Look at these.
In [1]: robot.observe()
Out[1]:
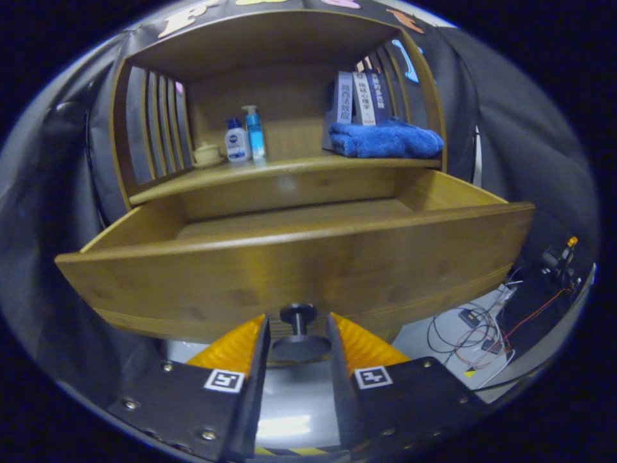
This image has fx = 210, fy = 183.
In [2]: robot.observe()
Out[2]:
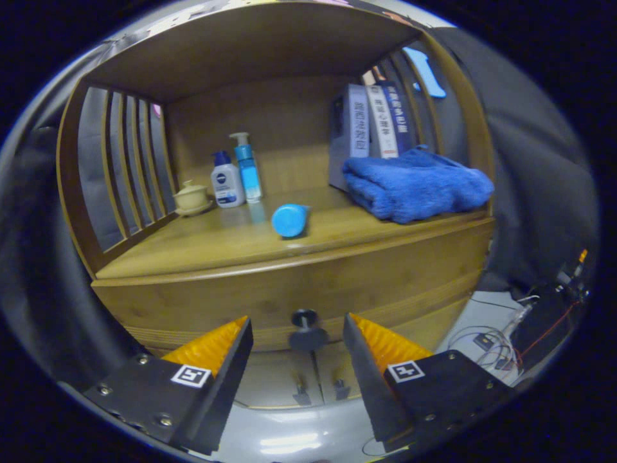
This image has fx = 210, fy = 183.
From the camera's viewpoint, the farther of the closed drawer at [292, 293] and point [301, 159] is point [301, 159].
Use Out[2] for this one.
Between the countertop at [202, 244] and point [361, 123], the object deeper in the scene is point [361, 123].
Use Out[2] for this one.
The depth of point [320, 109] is 45.1 cm.
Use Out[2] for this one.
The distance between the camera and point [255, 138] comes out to 45.3 cm.
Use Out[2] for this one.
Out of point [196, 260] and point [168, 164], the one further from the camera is point [168, 164].
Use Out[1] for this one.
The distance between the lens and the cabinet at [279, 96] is 49.4 cm.
